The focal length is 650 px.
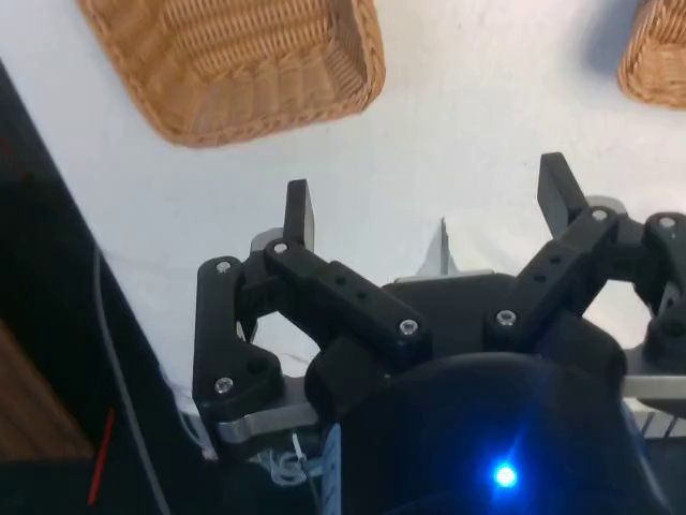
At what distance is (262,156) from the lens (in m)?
0.636

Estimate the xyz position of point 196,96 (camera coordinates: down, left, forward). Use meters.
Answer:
(-0.148, 0.127, 0.562)

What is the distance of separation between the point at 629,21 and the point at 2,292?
1647 mm

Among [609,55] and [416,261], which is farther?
[416,261]

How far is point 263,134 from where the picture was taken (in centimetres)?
53.4

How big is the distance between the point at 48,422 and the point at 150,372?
0.280 meters

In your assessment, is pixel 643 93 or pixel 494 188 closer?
pixel 643 93

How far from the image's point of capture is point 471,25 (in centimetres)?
53.7

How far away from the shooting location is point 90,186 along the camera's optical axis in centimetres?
66.6

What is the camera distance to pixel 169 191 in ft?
2.198

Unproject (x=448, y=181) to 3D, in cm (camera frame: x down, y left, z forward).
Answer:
(-8.8, -10.5, 66.0)

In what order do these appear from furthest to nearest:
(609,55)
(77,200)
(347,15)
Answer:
(77,200)
(609,55)
(347,15)

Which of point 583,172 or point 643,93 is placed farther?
point 583,172

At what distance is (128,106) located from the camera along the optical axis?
595 millimetres

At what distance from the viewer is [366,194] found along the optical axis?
67.1 centimetres

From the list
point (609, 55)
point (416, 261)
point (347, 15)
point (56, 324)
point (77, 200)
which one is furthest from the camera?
point (56, 324)

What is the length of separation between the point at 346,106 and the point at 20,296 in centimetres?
148.2

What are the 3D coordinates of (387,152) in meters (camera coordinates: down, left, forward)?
(-0.113, -0.041, 0.633)

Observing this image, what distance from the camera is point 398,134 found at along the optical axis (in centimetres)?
61.7

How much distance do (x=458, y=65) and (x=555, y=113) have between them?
4.21 inches

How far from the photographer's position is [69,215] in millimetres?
1542

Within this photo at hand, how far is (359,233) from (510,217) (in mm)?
162

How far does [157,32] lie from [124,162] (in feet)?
0.524
